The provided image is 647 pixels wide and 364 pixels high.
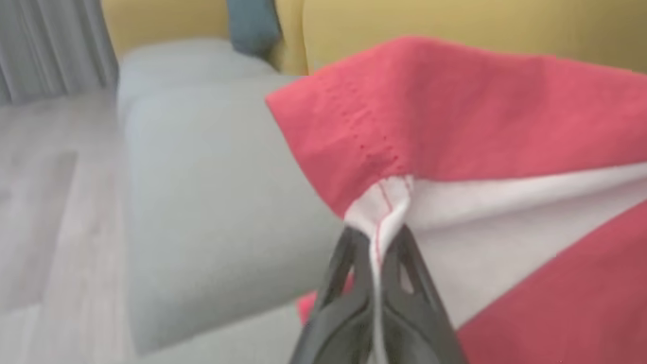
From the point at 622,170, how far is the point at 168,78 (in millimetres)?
1776

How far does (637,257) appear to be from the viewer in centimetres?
11.1

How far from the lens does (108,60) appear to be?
344.1cm

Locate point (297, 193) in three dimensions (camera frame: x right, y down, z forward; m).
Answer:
(-0.039, 0.018, 0.726)

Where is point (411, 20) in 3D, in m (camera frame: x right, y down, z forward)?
(0.182, -0.332, 0.940)

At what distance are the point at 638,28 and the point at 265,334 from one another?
0.659m

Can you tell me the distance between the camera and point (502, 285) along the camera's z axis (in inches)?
4.41

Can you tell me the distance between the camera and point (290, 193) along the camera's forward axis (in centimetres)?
73.1

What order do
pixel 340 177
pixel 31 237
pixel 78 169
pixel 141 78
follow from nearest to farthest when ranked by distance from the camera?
1. pixel 340 177
2. pixel 31 237
3. pixel 141 78
4. pixel 78 169

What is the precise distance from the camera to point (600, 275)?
0.366ft

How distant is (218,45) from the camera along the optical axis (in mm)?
2309

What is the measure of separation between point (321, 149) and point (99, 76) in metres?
3.776

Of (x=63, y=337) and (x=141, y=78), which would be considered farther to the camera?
(x=141, y=78)

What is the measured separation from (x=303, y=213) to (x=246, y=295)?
148 mm

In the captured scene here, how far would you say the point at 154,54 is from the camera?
2.260 m

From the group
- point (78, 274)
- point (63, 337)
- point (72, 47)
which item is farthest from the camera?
point (72, 47)

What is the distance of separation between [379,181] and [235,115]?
106.2 centimetres

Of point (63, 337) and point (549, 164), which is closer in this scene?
point (549, 164)

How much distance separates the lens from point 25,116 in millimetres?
2935

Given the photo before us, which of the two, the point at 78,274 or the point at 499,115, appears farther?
the point at 78,274

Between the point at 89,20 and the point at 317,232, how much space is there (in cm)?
329.9

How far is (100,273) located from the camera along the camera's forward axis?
1.269m

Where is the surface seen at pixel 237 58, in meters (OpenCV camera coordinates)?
(-0.349, -0.514, 1.976)
